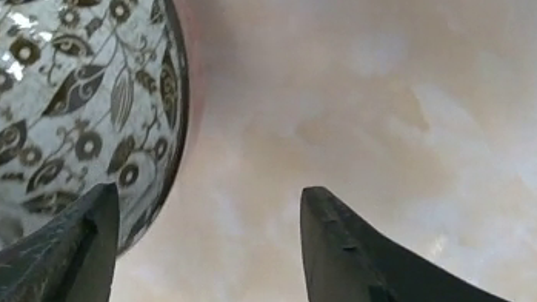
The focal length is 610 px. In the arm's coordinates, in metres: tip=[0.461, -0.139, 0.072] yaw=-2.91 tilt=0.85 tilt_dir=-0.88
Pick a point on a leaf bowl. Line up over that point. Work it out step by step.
Leaf bowl: at (26, 57)
Where the gripper would land: (286, 159)
Offset right in the picture ≈ -0.092 m
Offset up in the picture ≈ 0.031 m
Picture right, in the arm's axes = (cos(yaw), sin(yaw)) = (cos(-2.91), sin(-2.91)) = (-0.973, -0.230)
Picture up, in the arm's axes = (-sin(yaw), cos(yaw)) = (0.230, -0.973)
Move = offset right * picture right + offset up * picture up = -0.092 * (-0.973, -0.230) + 0.031 * (0.230, -0.973) = (0.097, -0.009) m
Goal = tip + move = (0.461, -0.139) + (0.097, -0.009) = (0.558, -0.148) m
Length of the move = sqrt(0.097^2 + (-0.009)^2) = 0.097 m
Lined up already (within 0.02 m)? 0.097 >= 0.02, so no
